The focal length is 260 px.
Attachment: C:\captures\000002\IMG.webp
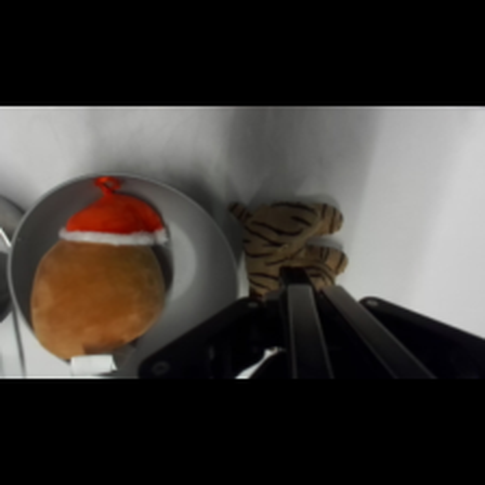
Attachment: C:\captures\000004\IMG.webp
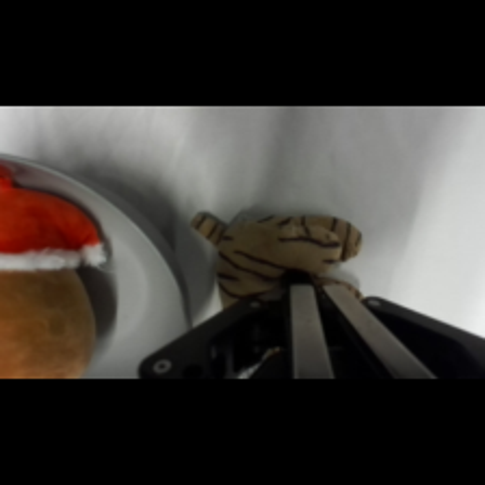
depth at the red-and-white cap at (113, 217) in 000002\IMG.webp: 203 millimeters
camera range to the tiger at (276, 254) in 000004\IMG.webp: 148 millimeters
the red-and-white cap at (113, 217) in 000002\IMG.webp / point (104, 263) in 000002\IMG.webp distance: 37 millimeters
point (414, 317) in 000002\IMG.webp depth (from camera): 98 millimeters
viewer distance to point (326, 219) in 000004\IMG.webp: 171 millimeters
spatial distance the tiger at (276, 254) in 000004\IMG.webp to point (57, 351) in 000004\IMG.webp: 125 millimeters
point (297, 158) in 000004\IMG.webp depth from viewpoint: 167 millimeters
